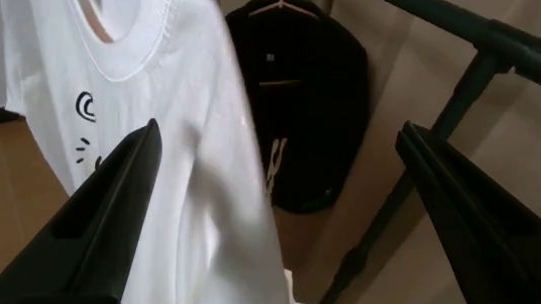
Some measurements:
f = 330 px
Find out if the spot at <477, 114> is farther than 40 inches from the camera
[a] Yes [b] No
[b]
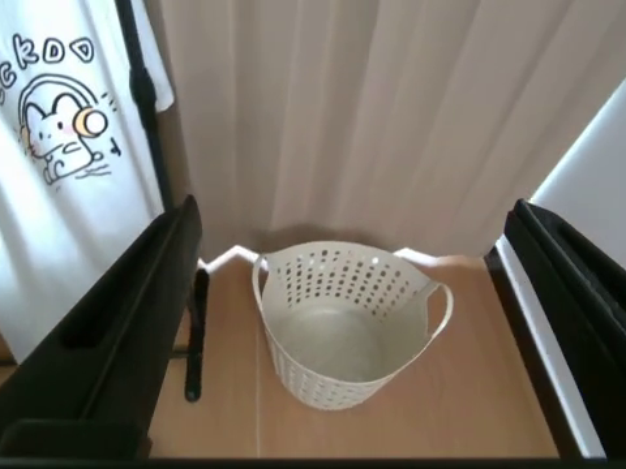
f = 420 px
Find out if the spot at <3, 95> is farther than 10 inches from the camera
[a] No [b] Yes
[b]
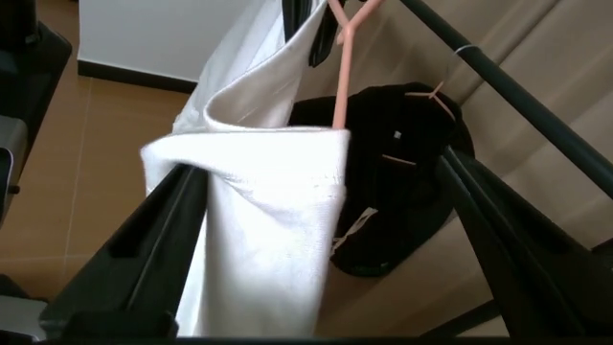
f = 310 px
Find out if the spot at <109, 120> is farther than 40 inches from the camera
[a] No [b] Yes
[b]
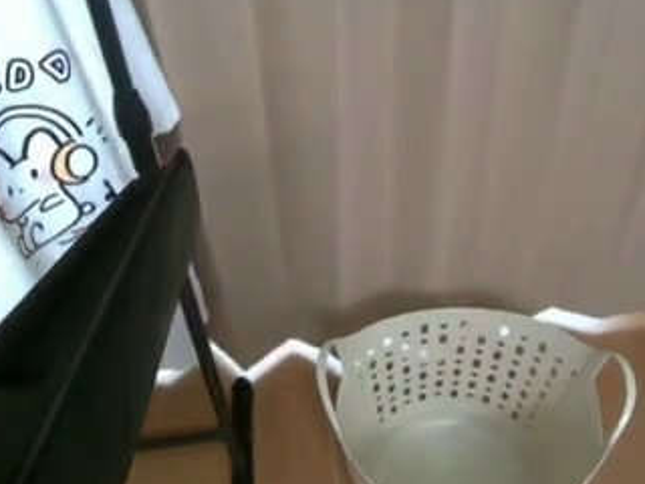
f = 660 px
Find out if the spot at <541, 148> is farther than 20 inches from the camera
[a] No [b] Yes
[b]
